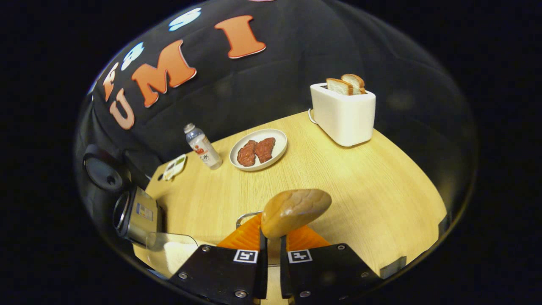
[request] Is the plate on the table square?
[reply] No, it's round.
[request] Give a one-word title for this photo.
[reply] Breakfast
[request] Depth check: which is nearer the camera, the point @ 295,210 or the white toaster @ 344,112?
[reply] The point @ 295,210 is closer.
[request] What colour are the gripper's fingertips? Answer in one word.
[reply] Orange
